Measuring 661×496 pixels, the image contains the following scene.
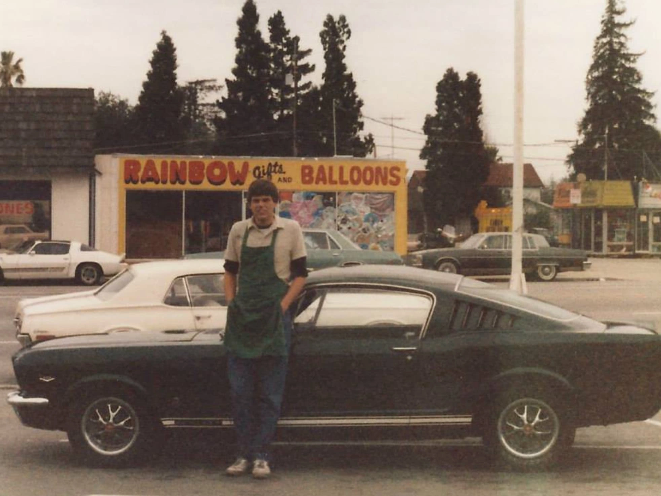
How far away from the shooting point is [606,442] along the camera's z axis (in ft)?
26.7

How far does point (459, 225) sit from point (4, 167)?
152ft

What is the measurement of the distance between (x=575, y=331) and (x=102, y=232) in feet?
89.0

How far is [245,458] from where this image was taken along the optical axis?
22.4 feet

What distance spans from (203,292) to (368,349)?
3.72 metres

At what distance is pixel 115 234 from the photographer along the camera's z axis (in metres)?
32.8

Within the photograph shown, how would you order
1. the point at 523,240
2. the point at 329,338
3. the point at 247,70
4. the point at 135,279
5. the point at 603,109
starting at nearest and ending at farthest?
the point at 329,338
the point at 135,279
the point at 523,240
the point at 247,70
the point at 603,109

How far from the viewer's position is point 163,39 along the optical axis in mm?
67843

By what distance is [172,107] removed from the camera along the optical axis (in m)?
67.5

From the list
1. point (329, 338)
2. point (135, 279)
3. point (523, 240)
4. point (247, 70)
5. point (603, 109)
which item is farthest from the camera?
point (603, 109)

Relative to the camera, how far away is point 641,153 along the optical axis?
3067 inches

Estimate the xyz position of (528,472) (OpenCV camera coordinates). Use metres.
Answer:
(1.27, 1.44, 6.95)

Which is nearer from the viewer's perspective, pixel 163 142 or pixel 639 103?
pixel 163 142

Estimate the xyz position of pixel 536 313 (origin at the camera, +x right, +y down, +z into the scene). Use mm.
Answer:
(1367, 430, 7177)

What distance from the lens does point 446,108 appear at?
7376 cm

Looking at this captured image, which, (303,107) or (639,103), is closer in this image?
(303,107)

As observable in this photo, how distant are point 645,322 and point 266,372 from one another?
3061 mm

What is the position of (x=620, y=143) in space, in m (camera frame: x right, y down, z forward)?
(21.10, -7.57, 79.01)

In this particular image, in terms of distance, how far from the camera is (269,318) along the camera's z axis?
22.2 feet

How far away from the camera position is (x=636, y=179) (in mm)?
70501

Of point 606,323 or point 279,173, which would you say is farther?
point 279,173

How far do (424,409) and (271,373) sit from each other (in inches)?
39.8

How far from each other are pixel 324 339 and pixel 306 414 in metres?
0.49
